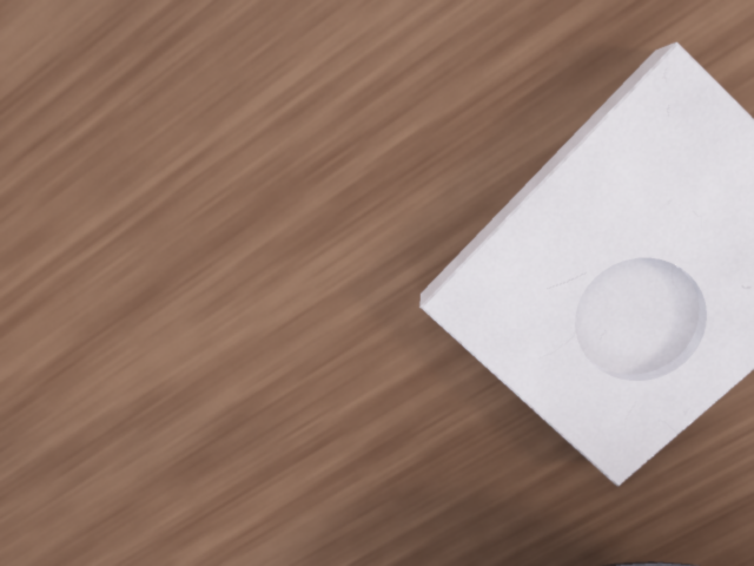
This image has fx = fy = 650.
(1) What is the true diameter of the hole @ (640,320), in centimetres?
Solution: Around 2.6 cm
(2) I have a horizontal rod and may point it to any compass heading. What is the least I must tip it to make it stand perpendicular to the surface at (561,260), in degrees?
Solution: Around 90°
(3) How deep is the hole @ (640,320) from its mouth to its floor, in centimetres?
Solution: Around 0.4 cm
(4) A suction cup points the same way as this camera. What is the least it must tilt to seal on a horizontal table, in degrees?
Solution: Around 13°
